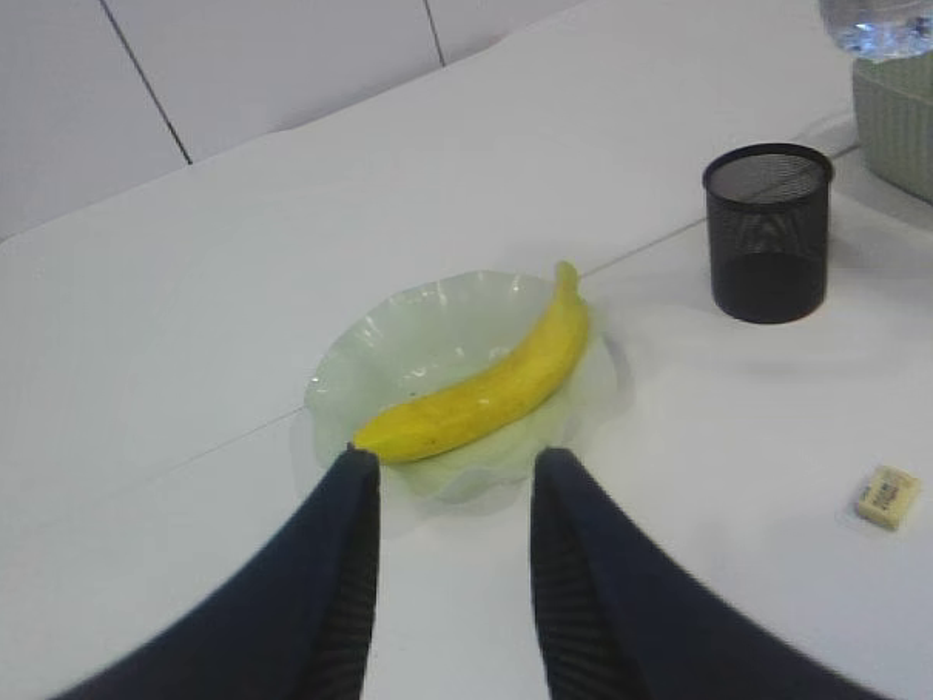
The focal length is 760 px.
### Image question: is the pen holder at (768, 230) up or down from the eraser?
(a) up
(b) down
a

### Keeping the gripper still, would the pen holder at (768, 230) need to go left to be in line with it?
(a) No
(b) Yes
b

### Looking at the image, is the eraser to the left or to the right of the gripper's fingertips?
(a) right
(b) left
a

